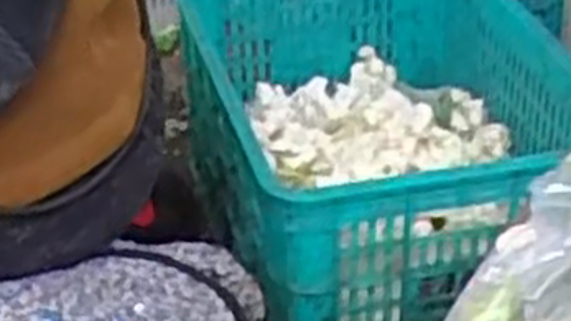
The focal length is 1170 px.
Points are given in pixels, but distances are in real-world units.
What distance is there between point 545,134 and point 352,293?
285 mm

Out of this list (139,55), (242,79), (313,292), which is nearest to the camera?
(139,55)

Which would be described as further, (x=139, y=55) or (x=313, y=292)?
(x=313, y=292)

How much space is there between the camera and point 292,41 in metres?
1.553

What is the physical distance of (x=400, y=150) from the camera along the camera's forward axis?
1.249m

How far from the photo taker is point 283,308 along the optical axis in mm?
1092

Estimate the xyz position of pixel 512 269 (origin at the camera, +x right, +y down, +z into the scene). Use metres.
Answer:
(0.154, 0.074, 0.821)

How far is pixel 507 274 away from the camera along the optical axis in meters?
0.818

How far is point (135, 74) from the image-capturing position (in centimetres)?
78.4

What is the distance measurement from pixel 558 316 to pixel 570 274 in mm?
33

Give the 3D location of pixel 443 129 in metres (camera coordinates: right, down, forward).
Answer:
(0.169, -0.034, 1.287)

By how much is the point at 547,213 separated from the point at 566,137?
0.314 meters

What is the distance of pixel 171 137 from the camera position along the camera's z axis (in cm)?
174.5

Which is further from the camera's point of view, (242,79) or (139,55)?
(242,79)

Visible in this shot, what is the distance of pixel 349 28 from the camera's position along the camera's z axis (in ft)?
5.239

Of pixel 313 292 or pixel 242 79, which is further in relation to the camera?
pixel 242 79

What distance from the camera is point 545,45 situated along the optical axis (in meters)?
1.257

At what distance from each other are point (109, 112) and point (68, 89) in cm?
3.9

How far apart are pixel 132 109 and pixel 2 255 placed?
128 millimetres

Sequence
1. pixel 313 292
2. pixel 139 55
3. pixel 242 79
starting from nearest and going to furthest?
1. pixel 139 55
2. pixel 313 292
3. pixel 242 79

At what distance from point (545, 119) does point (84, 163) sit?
0.628 metres

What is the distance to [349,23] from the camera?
5.239 ft

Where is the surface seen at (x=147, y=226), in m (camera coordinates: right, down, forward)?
(-0.151, 0.072, 1.282)
